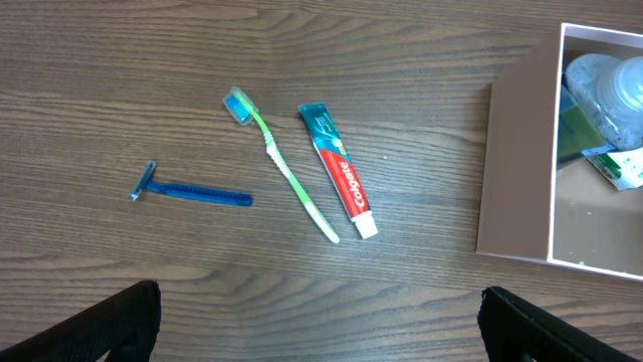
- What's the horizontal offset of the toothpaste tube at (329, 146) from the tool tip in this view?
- About 0.007 m to the right, I think.
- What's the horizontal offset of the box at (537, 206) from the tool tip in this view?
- About 0.156 m to the right, I think.
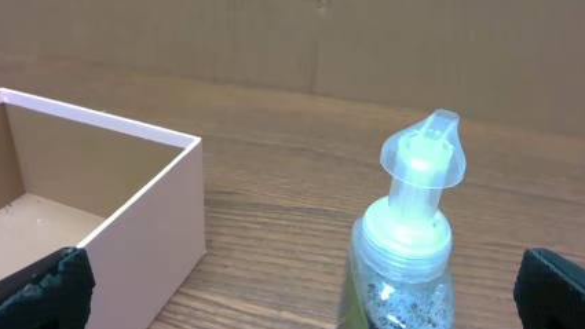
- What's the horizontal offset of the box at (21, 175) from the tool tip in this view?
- About 0.242 m to the left, I think.
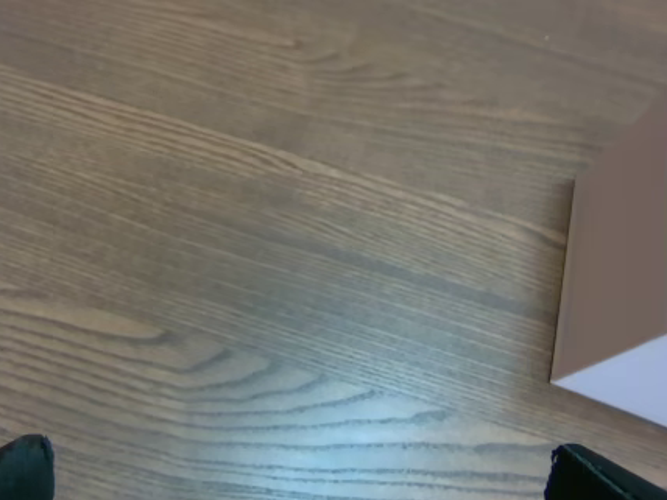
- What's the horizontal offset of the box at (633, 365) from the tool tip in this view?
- About 0.181 m to the right, I think.
